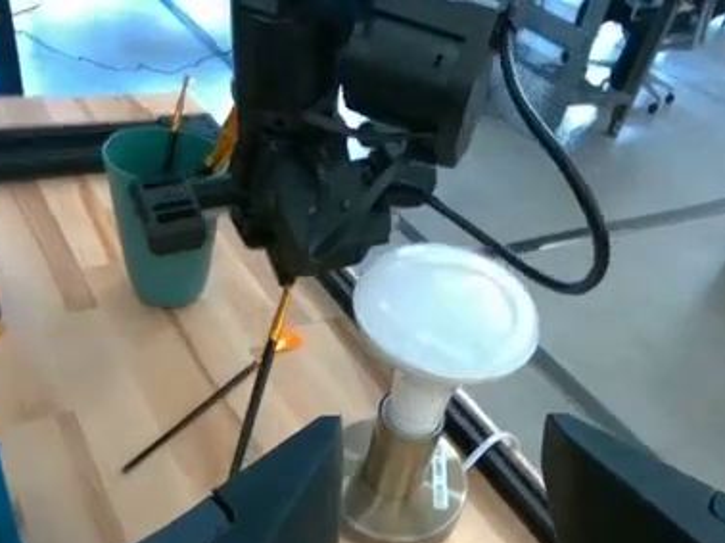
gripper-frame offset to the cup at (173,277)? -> Left by 18.5 cm, down by 6.9 cm, forward by 37.6 cm.
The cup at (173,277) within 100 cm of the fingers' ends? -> Yes.
